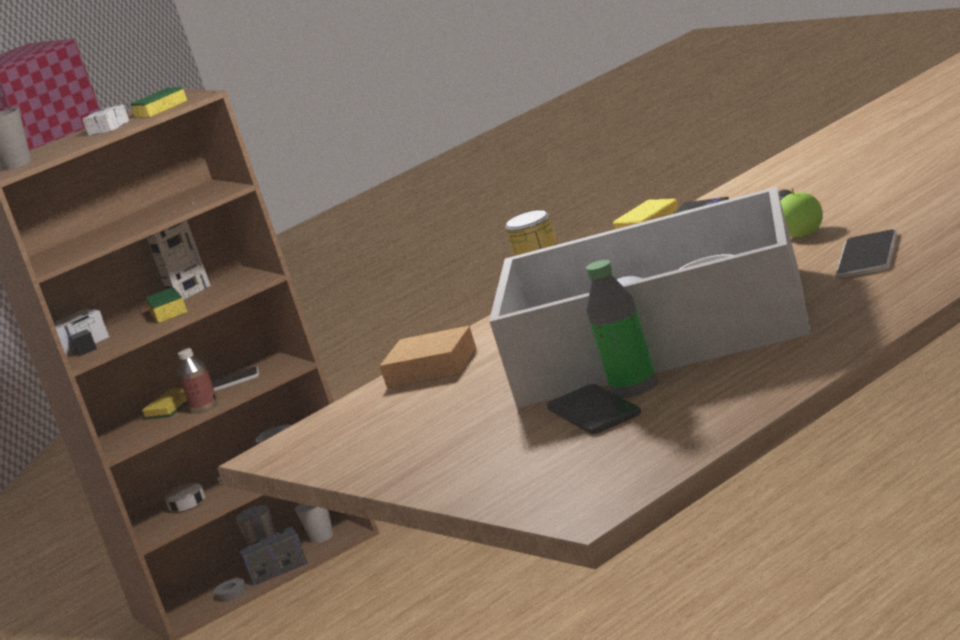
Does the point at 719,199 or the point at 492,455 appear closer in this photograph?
the point at 492,455

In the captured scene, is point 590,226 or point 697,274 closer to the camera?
point 697,274

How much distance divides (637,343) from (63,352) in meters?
2.092

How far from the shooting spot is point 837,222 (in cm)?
294.0

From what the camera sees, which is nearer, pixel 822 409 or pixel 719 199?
pixel 822 409

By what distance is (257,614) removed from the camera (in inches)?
178.32

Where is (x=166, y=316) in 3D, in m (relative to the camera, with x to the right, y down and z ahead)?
(-0.682, -0.008, 4.499)

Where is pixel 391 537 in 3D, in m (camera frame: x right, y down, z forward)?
(-0.202, 0.495, 4.711)

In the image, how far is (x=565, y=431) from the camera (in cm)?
249.1

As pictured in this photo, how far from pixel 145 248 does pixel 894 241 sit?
7.461 feet

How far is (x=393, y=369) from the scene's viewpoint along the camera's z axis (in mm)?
2833

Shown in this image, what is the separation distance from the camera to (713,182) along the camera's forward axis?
6695 mm

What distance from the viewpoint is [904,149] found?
3.182m

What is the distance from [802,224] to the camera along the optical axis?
2892 mm

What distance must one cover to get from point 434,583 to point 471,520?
6.922 feet

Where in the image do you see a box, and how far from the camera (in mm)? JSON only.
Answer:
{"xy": [428, 357], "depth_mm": 2812}

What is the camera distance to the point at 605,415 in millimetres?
2478

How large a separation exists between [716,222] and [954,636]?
1.141m
